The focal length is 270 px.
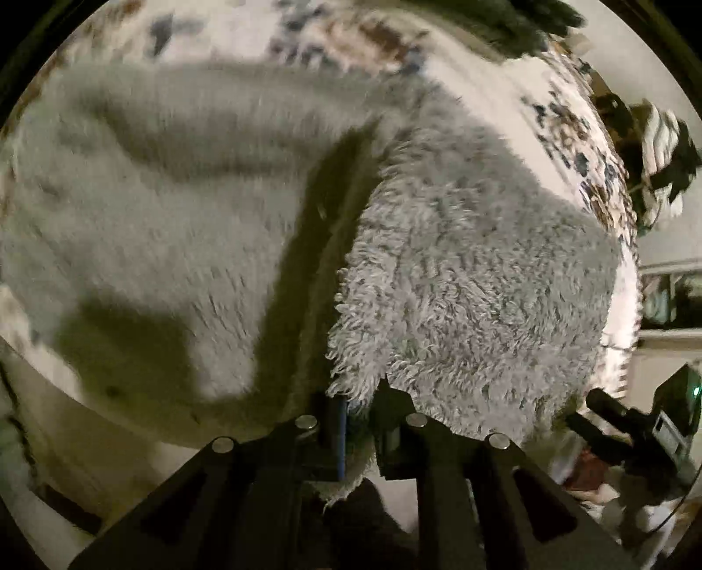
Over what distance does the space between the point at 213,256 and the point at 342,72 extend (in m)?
0.179

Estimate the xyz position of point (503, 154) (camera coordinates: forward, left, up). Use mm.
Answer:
(153, -108, 103)

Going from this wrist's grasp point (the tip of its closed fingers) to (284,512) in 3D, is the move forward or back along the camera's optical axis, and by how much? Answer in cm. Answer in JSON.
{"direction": "back", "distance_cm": 8.8}

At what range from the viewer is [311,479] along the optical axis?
0.216 ft

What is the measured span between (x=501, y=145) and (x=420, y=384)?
179mm

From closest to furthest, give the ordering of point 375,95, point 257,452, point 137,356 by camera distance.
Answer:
point 257,452 < point 137,356 < point 375,95

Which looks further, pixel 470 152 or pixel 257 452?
pixel 470 152

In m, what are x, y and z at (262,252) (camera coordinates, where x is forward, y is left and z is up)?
(0.155, 0.055, 0.027)

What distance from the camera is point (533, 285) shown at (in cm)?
16.7

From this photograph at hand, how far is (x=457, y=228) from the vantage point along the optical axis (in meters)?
0.149

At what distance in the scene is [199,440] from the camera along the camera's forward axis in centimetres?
13.8

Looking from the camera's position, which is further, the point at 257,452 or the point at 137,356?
the point at 137,356

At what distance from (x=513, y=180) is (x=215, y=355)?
232 millimetres

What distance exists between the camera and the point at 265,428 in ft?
0.498

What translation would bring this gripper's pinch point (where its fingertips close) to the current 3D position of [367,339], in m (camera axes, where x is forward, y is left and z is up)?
(-0.018, -0.006, 0.017)

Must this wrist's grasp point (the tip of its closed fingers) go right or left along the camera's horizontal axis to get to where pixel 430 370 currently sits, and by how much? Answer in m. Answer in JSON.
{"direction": "right", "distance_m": 0.046}

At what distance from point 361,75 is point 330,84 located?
32 millimetres

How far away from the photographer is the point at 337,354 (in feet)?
0.345

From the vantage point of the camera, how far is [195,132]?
0.444 ft

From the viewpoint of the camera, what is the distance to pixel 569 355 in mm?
182

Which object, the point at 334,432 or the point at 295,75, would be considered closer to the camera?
the point at 334,432

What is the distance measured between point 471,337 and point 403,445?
10.5 cm

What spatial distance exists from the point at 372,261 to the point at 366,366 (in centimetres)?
4.7

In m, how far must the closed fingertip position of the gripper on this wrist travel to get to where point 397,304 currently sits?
0.039

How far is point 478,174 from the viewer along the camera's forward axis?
14.8 cm

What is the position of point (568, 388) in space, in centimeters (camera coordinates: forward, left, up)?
(18.7, -20.8, -8.9)

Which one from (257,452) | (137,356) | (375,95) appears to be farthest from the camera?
(375,95)
